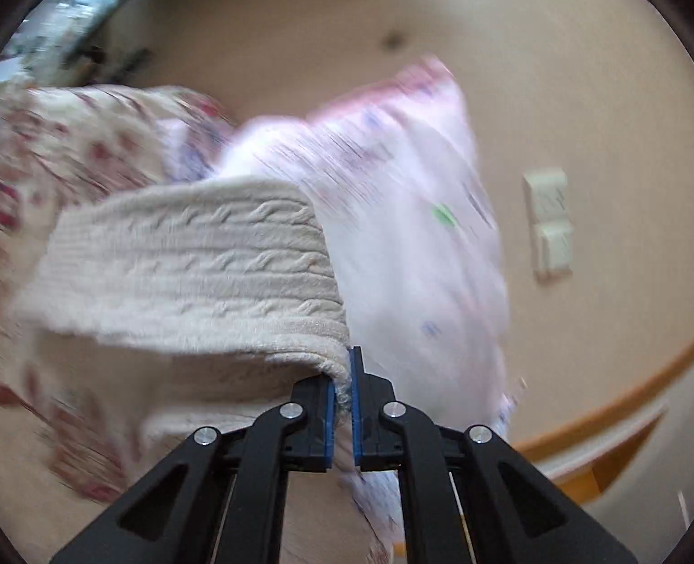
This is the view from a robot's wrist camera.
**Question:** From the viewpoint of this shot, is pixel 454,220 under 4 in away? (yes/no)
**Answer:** no

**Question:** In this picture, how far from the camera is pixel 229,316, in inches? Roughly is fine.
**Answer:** I'd estimate 4 in.

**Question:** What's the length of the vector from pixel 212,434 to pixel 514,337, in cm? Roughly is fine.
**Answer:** ~50 cm

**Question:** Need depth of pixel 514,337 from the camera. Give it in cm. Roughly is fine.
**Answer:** It's roughly 42 cm from the lens.

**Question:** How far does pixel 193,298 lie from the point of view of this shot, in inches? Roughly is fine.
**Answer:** I'd say 4 in.

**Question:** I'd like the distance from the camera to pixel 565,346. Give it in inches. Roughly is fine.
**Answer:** Its depth is about 16 in.

